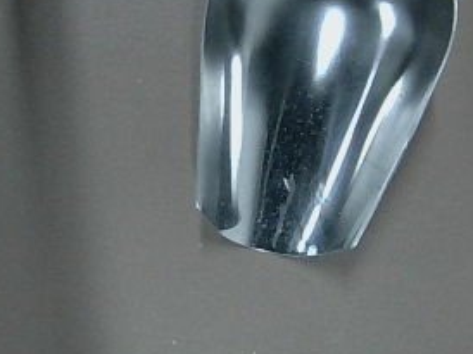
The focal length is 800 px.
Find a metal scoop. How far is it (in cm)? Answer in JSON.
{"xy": [327, 69], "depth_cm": 31.2}
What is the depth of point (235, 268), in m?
0.35
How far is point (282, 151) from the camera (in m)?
0.32
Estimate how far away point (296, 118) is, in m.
0.32
